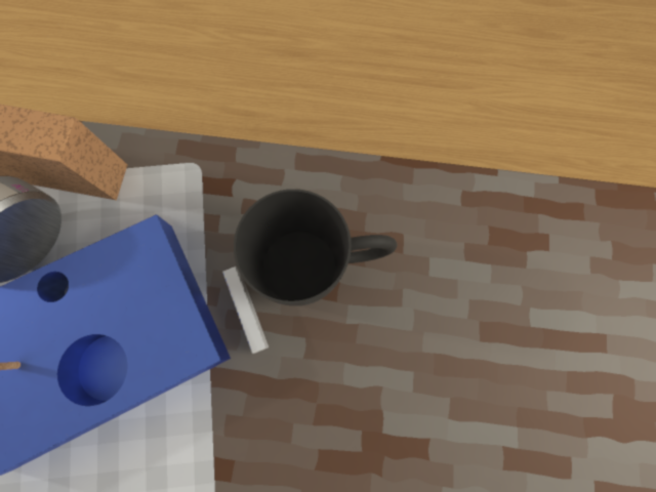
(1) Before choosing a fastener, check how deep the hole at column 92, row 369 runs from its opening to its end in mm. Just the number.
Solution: 29
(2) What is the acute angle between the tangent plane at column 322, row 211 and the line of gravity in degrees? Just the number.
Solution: 3
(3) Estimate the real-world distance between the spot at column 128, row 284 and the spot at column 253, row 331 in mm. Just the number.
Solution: 107
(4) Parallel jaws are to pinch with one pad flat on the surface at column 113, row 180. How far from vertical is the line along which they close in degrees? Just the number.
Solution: 90
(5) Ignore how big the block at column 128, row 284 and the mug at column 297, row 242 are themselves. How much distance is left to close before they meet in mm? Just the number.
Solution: 50
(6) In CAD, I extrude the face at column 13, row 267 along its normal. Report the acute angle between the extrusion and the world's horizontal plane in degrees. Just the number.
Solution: 0
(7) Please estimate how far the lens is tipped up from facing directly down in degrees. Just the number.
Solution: 13
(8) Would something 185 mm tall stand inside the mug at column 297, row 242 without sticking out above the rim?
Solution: No
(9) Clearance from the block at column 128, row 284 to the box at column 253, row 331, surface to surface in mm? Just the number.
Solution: 22
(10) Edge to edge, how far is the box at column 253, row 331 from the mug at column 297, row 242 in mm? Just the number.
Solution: 14
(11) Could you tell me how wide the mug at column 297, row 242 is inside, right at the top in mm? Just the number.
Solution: 78
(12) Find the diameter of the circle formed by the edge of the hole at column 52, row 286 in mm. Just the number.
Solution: 25
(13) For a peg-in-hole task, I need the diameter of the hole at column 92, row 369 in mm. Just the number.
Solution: 53
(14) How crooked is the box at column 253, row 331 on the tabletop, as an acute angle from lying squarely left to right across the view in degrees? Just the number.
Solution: 68
